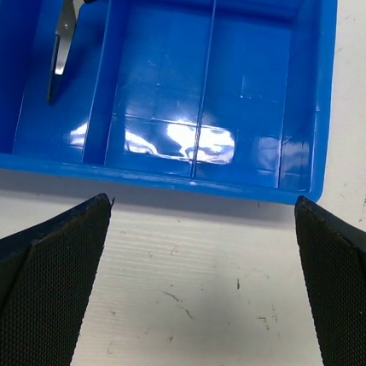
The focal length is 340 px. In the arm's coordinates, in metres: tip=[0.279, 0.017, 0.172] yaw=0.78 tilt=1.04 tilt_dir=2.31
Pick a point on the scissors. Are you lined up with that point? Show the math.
Scissors: at (70, 5)
Where the gripper would land if it went straight down: (194, 211)
Offset right in the image ≈ -0.103 m
Offset up in the image ≈ 0.158 m
Image right, in the arm's axes = (cos(yaw), sin(yaw)) = (cos(0.78), sin(0.78)) = (0.711, 0.703)
Image up, in the arm's axes = (-sin(yaw), cos(yaw)) = (-0.703, 0.711)
Move = offset right × image right + offset up × image up = -0.103 × (0.711, 0.703) + 0.158 × (-0.703, 0.711) = (-0.184, 0.040) m
Target = tip + move = (0.279, 0.017) + (-0.184, 0.040) = (0.095, 0.057) m
Distance to move = √((-0.184)² + 0.040²) = 0.188 m
Lined up (within 0.02 m)? 0.188 ≥ 0.02, so no
